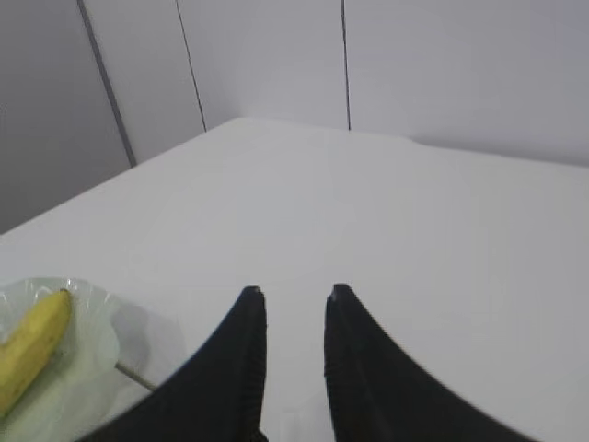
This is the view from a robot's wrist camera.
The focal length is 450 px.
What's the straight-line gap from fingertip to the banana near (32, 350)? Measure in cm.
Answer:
39.5
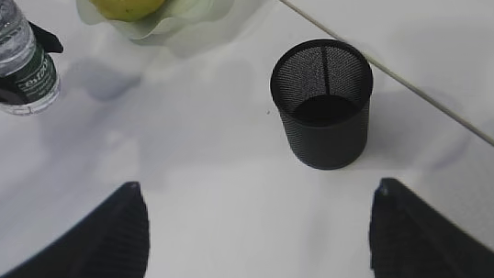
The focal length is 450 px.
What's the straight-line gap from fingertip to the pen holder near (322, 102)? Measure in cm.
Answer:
34.7
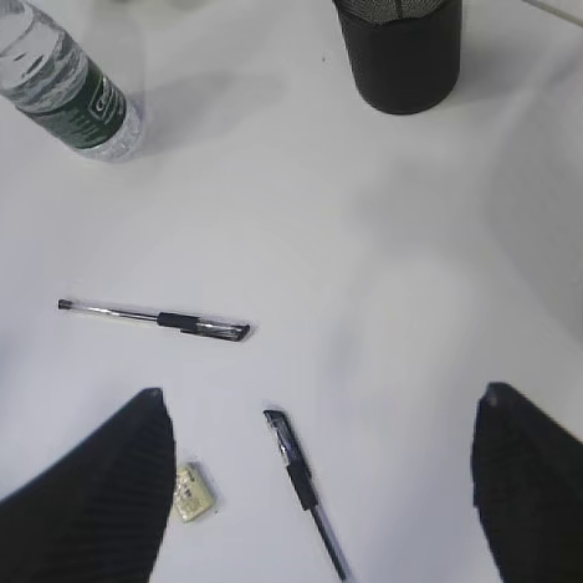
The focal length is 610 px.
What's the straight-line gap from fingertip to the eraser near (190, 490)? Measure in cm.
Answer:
31.4
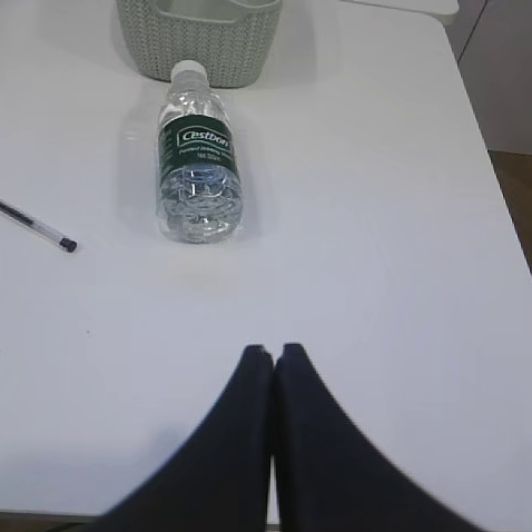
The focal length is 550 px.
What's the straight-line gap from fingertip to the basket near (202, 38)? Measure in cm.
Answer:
42.2
